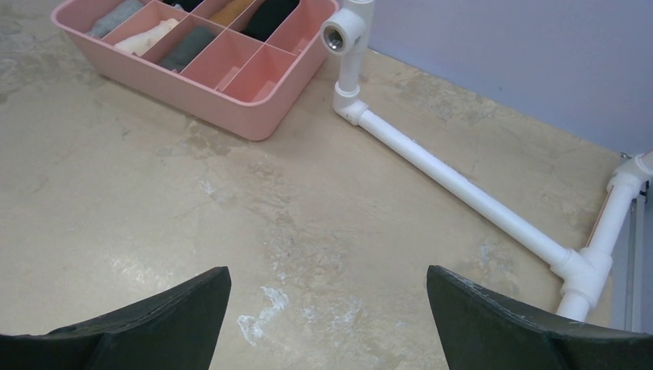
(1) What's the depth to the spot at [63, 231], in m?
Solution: About 0.368 m.
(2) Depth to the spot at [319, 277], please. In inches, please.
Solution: About 14.6 in.
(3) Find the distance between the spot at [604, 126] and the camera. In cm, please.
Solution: About 48.6 cm.
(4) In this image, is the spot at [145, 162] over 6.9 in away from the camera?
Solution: Yes.
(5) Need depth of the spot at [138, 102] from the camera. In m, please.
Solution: About 0.463 m.
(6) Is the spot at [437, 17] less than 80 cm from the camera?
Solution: Yes.
